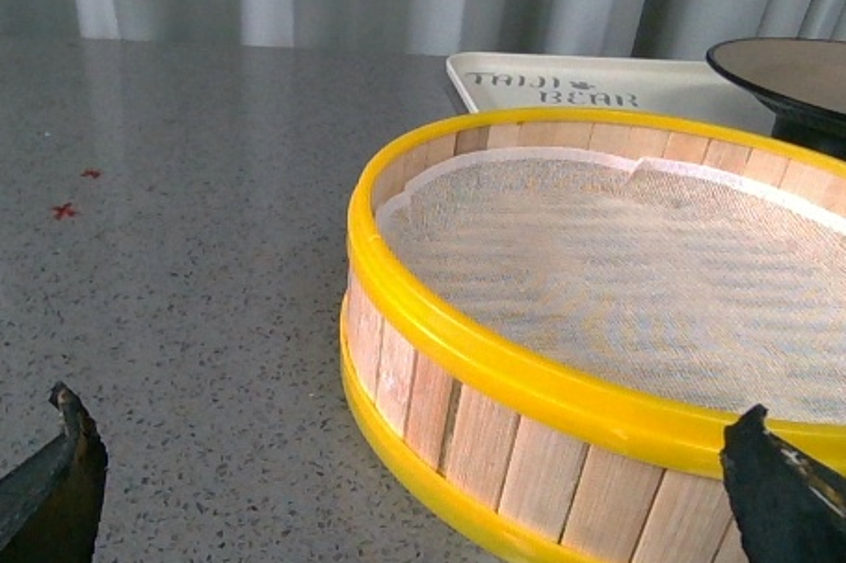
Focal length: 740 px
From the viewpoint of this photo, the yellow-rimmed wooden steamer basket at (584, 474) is 18.5 cm away.
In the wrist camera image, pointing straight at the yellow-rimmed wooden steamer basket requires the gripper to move down.
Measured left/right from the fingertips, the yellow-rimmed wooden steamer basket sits 5.2 cm to the right.
